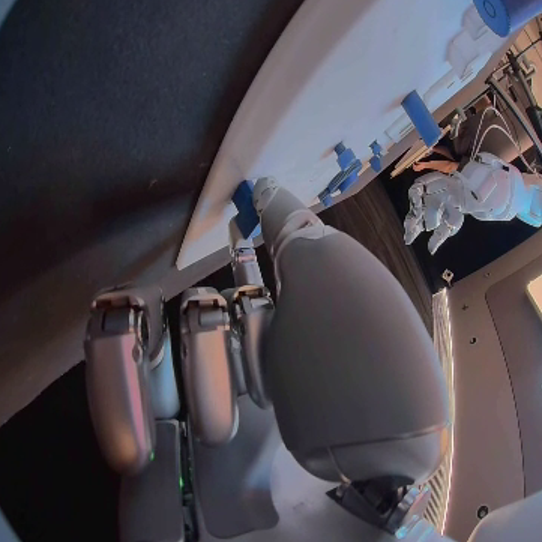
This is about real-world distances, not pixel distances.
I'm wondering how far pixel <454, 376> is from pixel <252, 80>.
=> about 233.2 cm
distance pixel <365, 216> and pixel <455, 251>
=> about 221.8 cm
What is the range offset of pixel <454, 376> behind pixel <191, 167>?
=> about 125.0 cm
